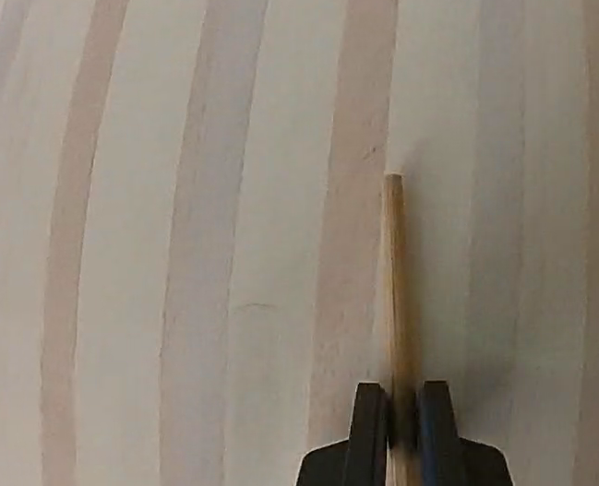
> How far off is the skinny wooden chopstick at pixel (393, 271) from whoever took this picture, in m? Answer in JSON.
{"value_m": 0.139}
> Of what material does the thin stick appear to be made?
It appears to be wood.
> Report the depth value at point (259, 146). I need it in m. Answer in JSON.
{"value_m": 0.150}
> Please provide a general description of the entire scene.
A dark two-jawed gripper at the bottom of the view holds a slender, light-brown stick. Behind it is a pale surface with wide stripes in muted pink and greyish tones. No other distinct objects are visible.
> Compare the depth of point (53, 269) and point (512, 249); which is closer to the camera? Answer in JSON.
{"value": "point (512, 249)"}
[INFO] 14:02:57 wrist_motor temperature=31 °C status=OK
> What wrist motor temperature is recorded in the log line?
31 °C
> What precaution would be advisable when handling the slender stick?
Grip it gently to avoid snapping it.
